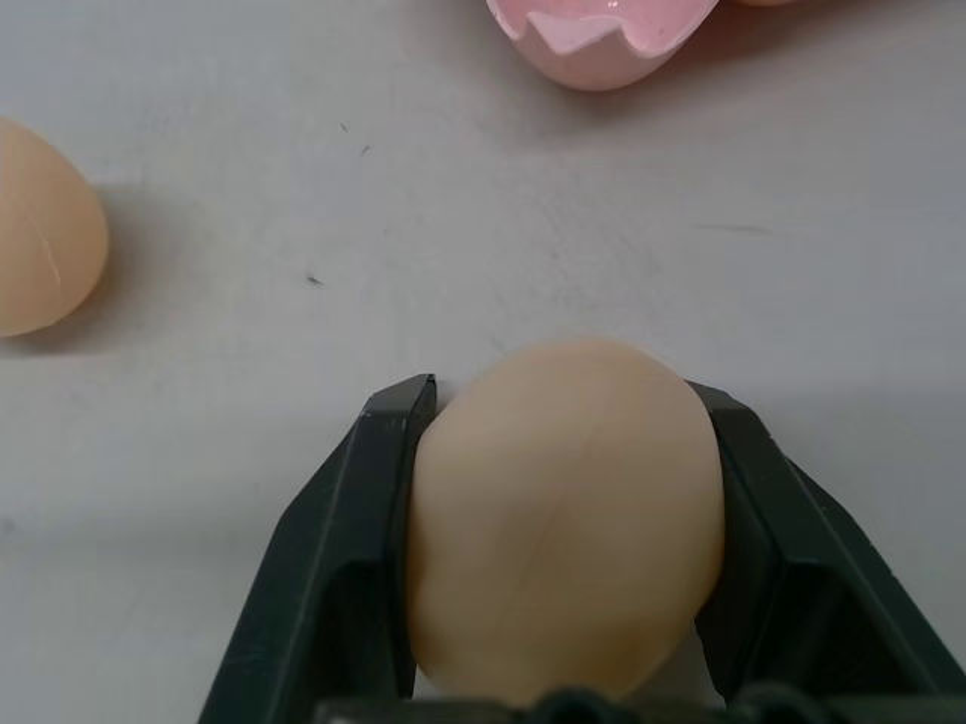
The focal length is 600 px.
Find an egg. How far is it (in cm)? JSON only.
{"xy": [565, 549], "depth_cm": 6.4}
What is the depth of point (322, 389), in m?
0.102
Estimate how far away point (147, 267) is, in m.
0.114
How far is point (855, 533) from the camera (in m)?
0.064
